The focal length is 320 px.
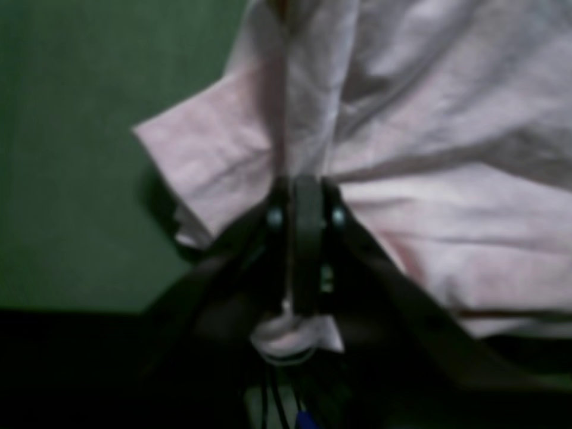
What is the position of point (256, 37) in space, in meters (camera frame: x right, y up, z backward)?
(-0.011, 0.068, -0.125)

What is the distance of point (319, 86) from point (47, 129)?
0.093 metres

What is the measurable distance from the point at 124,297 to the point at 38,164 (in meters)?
0.054

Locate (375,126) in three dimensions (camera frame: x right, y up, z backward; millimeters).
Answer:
(36, 36, -132)

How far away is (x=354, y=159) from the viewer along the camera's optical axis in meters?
0.131

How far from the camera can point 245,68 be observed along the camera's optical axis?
4.81 inches

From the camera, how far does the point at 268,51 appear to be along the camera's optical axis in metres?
0.122

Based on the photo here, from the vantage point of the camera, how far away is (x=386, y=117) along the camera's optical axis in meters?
0.132

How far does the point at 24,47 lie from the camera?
10.8 centimetres

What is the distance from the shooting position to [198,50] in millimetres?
125

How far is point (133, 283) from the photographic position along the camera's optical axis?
123 mm

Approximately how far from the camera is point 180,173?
12.0 cm

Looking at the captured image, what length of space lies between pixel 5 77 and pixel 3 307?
0.076 meters

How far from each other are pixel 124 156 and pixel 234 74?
1.98 inches

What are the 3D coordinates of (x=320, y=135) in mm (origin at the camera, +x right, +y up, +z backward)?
(13, 28, -116)

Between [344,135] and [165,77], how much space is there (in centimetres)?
7.1

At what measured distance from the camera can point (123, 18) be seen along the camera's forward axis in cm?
11.6
